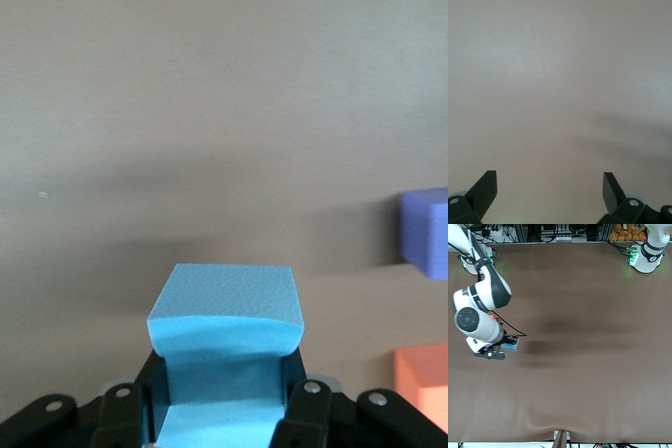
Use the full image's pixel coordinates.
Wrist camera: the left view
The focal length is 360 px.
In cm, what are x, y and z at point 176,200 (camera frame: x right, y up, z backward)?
(-4.2, 2.1, -32.8)

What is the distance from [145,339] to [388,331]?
0.243 meters

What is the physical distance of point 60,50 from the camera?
0.997 feet

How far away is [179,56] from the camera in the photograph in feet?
0.971

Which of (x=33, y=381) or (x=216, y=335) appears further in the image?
(x=33, y=381)

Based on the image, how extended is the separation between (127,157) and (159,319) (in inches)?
8.64

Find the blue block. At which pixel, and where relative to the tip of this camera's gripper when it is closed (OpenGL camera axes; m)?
(226, 316), offset (0.000, 0.027, 0.033)

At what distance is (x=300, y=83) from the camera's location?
0.292 metres

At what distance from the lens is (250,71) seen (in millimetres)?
293

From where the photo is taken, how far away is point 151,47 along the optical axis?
0.972ft

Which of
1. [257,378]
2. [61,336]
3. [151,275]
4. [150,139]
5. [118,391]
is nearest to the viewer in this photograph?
[118,391]

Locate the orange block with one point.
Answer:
[444, 391]

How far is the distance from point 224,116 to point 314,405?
24.9 cm

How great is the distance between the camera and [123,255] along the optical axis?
1.140 ft

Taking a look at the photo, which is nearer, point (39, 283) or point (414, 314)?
point (414, 314)

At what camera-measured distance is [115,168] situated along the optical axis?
32.6cm

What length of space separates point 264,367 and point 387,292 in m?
0.241

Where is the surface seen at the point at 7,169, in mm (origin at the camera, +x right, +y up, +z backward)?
(-192, 49, -335)

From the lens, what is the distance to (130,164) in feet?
1.062
